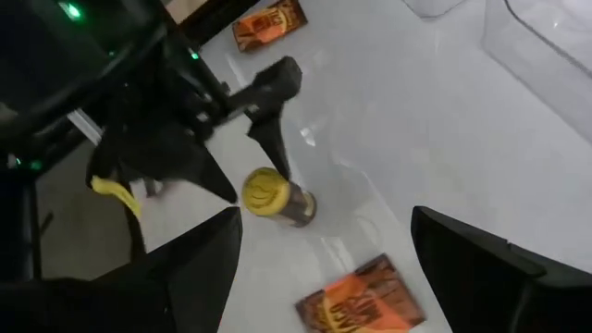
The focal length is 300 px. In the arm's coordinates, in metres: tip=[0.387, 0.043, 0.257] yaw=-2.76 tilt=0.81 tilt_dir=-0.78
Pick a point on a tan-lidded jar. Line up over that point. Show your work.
Tan-lidded jar: pixel (276, 200)
Spot straight below the gripper: (402, 261)
Gap right in the picture ≈ -0.103 m
Gap up in the picture ≈ 0.053 m
Picture right, in the arm's axes = (cos(yaw), sin(yaw)) = (cos(-2.76), sin(-2.76)) = (-0.928, -0.372)
Picture up, in the arm's axes = (-sin(yaw), cos(yaw)) = (0.372, -0.928)
Move = gap right × picture right + gap up × picture up = -0.103 × (-0.928, -0.372) + 0.053 × (0.372, -0.928) = (0.115, -0.011) m
New position = tip + move = (0.387, 0.043) + (0.115, -0.011) = (0.502, 0.032) m
Length of the move = √(0.115² + (-0.011)²) = 0.116 m
Lined up before the move (within 0.02 m)? 0.116 ≥ 0.02, so no
